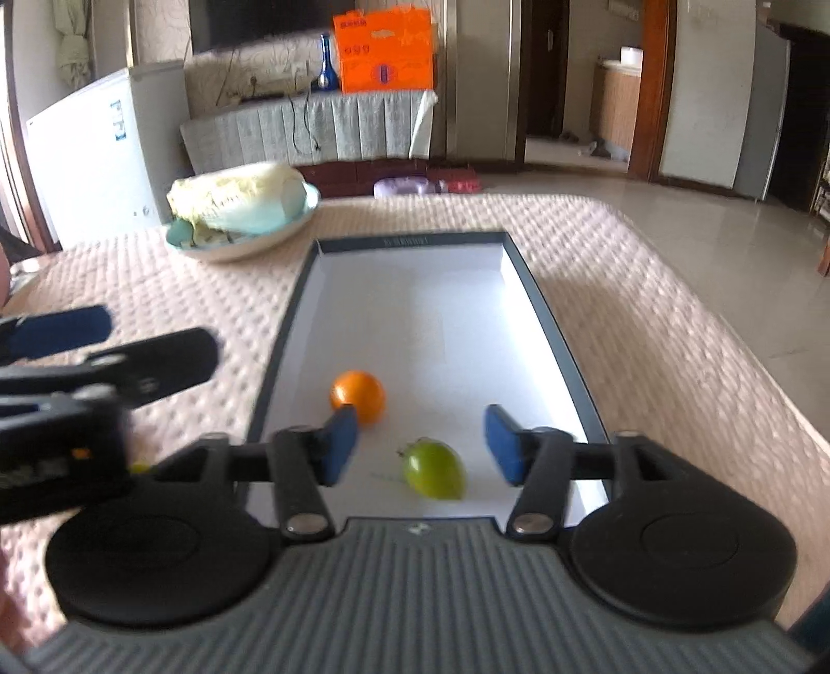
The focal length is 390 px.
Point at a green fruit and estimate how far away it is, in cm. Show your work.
Pixel: (433, 469)
Opposite edges: (403, 469), (463, 469)
Span in pixels = 463 - 403 = 60 px
Physical span ~ 2.9 cm
Distance = focal length * physical span / span in pixels = 390 * 2.9 / 60 = 18.9 cm
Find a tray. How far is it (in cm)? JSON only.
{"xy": [447, 317], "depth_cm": 30.1}
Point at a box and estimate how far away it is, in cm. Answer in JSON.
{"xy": [384, 50], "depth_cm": 132.9}
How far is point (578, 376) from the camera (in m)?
0.20
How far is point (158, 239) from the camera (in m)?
0.46
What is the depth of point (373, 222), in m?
0.45
